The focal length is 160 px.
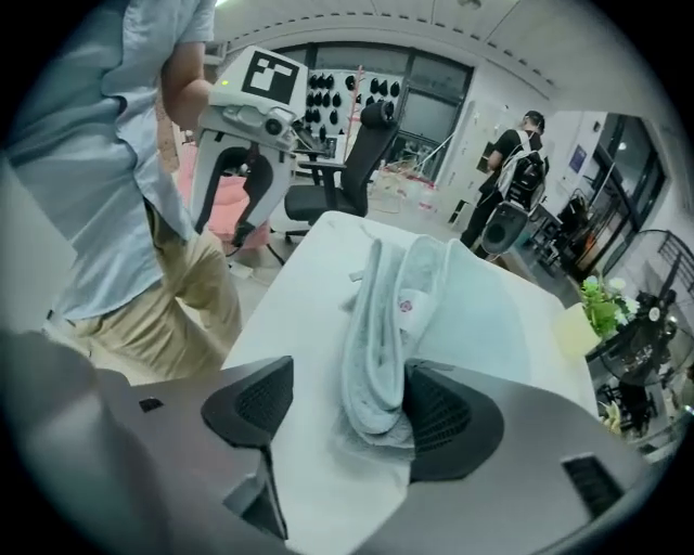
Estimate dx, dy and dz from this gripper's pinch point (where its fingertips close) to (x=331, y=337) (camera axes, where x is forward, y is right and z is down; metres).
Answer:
(0.036, -0.008, -0.002)

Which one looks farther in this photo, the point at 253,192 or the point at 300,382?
the point at 253,192

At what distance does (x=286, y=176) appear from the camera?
157 millimetres

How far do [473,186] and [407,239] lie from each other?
246.7 centimetres

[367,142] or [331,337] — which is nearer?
[331,337]

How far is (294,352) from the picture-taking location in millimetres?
128

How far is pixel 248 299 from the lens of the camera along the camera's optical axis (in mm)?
955

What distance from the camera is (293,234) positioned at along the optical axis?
1346 mm

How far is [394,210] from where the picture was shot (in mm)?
2198

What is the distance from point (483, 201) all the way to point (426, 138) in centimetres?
162.1

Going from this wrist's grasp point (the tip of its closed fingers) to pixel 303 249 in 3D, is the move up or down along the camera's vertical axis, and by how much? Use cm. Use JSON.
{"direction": "up", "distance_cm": 9.5}

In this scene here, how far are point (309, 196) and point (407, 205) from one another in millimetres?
1822

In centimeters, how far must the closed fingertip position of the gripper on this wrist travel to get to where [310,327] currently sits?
4.8

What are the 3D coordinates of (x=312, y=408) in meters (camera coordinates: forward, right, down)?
(0.103, -0.026, 0.095)

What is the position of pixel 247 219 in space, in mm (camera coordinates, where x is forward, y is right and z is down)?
(138, -96, -59)

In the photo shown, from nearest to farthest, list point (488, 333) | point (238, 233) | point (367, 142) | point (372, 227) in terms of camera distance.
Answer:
1. point (238, 233)
2. point (488, 333)
3. point (372, 227)
4. point (367, 142)

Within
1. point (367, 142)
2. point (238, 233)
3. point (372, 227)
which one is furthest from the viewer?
point (367, 142)

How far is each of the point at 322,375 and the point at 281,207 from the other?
202.1 centimetres

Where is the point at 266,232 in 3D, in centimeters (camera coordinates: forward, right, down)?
(99.1, -53.9, -32.2)

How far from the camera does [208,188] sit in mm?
107

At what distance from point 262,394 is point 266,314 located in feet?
0.312

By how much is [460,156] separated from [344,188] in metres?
1.730

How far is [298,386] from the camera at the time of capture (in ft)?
0.367

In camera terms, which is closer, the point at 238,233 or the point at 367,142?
the point at 238,233

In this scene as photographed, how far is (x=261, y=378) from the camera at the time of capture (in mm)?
62

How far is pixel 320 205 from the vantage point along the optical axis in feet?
3.085

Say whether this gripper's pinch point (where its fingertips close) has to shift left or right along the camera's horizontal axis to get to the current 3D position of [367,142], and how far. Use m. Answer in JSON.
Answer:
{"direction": "right", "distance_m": 0.131}
